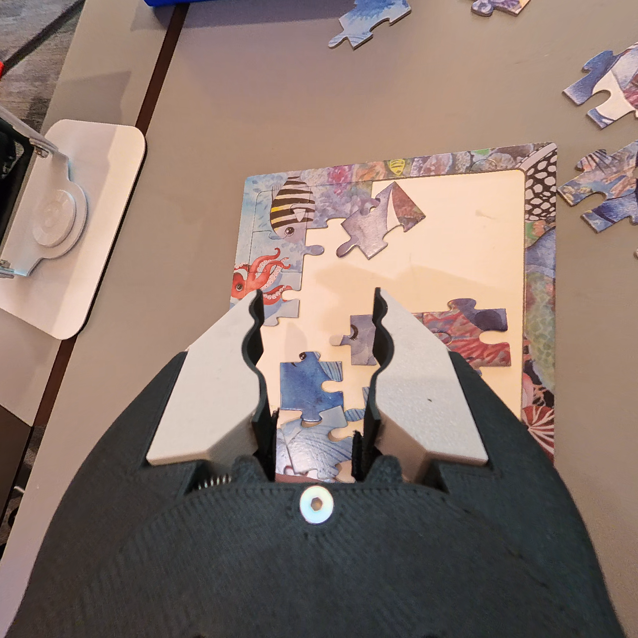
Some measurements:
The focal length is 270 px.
nearer of the white plate at (90,224) and pixel (495,371) - Pixel (495,371)
pixel (590,279) distance from viewpoint - 5.9 inches
greater camera distance (pixel (185,434), the puzzle tray at (538,276)) - The puzzle tray at (538,276)
camera depth of pixel (466,39) - 7.3 inches
depth at pixel (230,332) - 3.9 inches
3D dist pixel (185,434) to the white plate at (90,224) - 12.4 inches
pixel (570,612) camera distance - 1.6 inches
